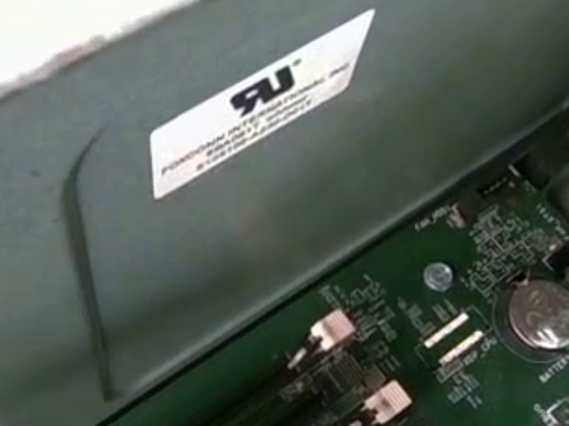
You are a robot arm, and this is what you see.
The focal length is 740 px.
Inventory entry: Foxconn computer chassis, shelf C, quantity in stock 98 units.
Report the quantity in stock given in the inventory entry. The quantity in stock is 98 units.
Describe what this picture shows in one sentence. A close-up of the inside of an electronic device, with a grey metal panel bearing a white printed label beside a green circuit board.
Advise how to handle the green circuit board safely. Ground yourself and hold its edges.
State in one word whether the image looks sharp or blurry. Blurry
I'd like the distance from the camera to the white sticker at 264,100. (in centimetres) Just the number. 8.5
